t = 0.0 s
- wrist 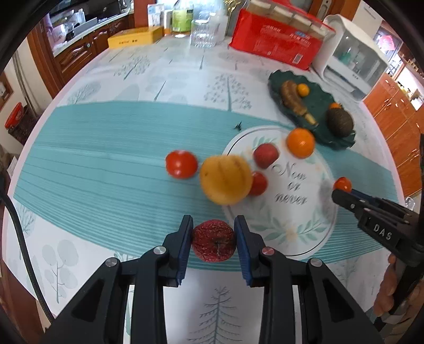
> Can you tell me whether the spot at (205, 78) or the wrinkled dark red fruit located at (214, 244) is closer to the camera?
The wrinkled dark red fruit located at (214, 244).
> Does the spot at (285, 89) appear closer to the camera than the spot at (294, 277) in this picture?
No.
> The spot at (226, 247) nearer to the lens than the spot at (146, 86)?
Yes.
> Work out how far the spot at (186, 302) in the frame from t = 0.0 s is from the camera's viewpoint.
13.4 cm.
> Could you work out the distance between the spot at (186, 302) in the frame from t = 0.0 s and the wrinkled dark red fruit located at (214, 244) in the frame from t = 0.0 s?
10.0 cm.
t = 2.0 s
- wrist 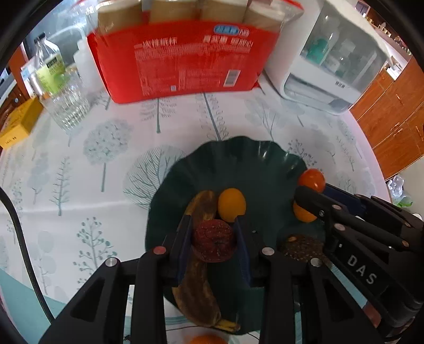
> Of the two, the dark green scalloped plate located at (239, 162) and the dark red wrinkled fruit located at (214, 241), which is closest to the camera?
The dark red wrinkled fruit.
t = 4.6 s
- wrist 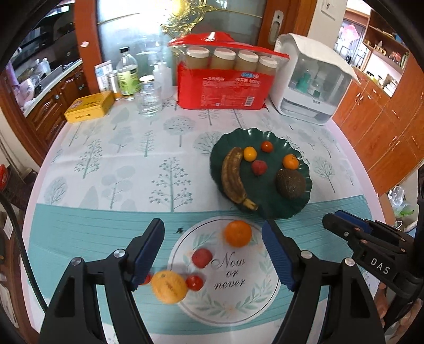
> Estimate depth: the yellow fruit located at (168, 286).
17.8 cm.
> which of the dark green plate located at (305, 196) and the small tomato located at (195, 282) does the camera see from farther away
The dark green plate.
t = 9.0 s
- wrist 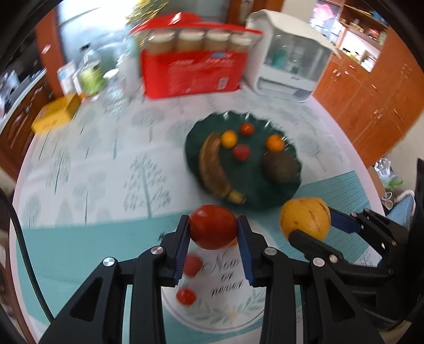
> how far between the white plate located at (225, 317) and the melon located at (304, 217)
19.5 cm.
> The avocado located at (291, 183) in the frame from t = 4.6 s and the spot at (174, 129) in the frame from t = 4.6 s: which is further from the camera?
The spot at (174, 129) in the frame from t = 4.6 s.
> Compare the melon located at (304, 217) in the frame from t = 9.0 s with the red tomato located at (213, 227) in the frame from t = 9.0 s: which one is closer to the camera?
The red tomato.
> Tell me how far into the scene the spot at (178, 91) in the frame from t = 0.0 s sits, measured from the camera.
25.6 cm.
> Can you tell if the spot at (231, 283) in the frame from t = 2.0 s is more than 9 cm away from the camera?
Yes.
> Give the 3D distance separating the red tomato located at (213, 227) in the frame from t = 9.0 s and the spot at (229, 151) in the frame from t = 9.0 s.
23.7 cm.
